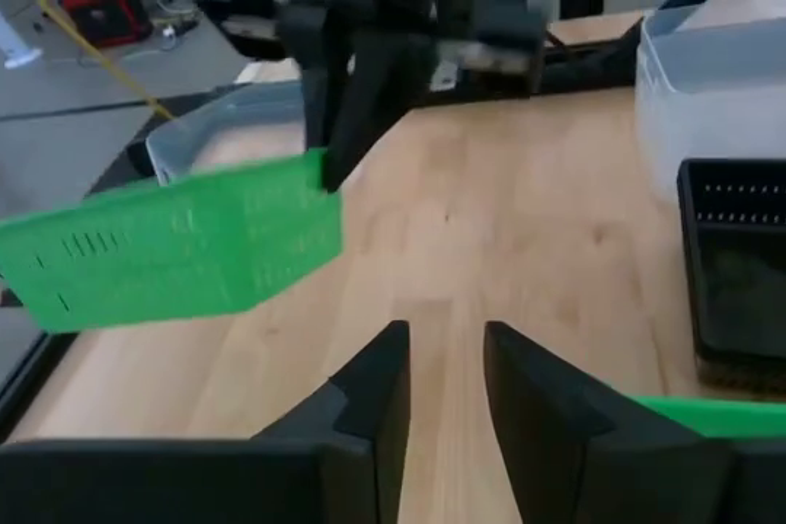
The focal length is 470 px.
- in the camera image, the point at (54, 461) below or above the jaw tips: below
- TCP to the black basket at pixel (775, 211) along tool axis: 9.0 in
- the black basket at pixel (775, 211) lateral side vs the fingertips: right
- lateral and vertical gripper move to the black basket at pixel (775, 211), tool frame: right: 9.9 in, down: 0.8 in
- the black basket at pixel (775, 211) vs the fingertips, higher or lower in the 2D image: higher
